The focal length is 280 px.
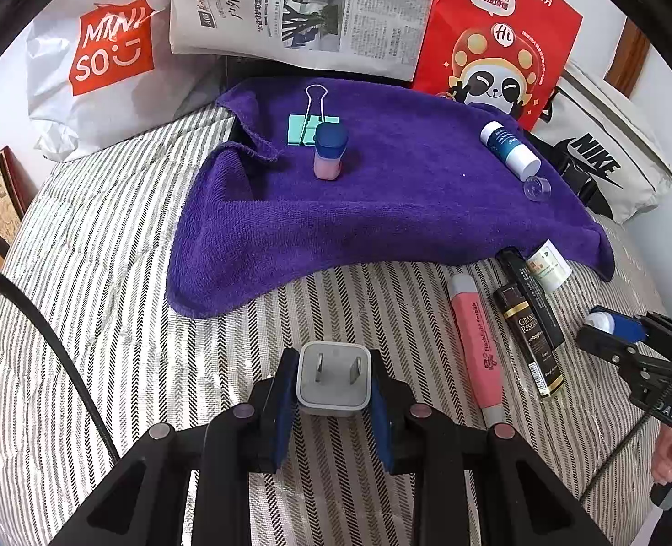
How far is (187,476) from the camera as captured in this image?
59 millimetres

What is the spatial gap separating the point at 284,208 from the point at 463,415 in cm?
13.4

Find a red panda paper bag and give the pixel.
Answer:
(495,42)

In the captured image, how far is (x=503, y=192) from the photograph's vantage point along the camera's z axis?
0.754 feet

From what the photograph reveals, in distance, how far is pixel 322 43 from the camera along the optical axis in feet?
0.686

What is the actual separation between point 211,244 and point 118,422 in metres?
0.100

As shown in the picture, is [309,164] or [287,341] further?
[309,164]

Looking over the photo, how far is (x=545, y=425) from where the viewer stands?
116 millimetres

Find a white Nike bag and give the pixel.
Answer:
(610,151)

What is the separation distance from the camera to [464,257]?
0.540ft

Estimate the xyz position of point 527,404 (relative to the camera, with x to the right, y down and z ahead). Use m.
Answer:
(0.113, 0.075, 0.123)

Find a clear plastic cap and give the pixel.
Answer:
(537, 187)

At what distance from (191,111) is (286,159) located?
6.46 inches

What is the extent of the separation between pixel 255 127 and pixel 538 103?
405 mm

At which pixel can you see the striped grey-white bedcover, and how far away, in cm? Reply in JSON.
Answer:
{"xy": [106, 289], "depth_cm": 12.7}

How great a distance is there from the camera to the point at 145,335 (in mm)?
118

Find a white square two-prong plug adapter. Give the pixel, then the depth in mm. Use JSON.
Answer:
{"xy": [334, 378], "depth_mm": 96}

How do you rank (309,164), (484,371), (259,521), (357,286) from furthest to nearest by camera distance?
(309,164) → (357,286) → (484,371) → (259,521)

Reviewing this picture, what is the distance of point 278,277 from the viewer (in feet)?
0.475

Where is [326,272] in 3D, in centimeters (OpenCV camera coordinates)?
(-0.5, 0.0, 15.3)

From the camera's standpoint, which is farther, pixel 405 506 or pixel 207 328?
pixel 207 328

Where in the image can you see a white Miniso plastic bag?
(102, 64)

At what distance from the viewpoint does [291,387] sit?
93mm
